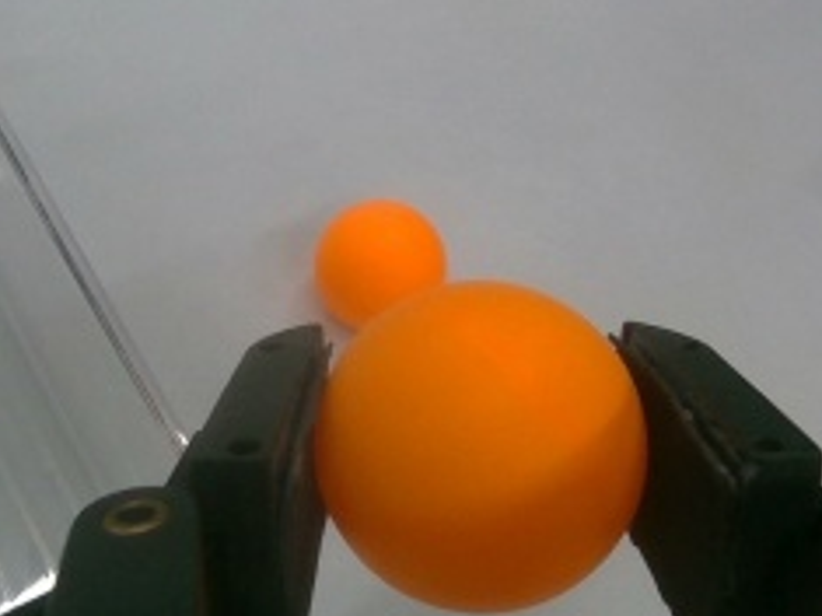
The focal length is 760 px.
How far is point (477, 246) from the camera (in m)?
0.28
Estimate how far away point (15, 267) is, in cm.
21.6
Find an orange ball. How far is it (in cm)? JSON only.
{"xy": [484, 418], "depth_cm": 7.1}
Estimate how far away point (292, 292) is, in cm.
24.3
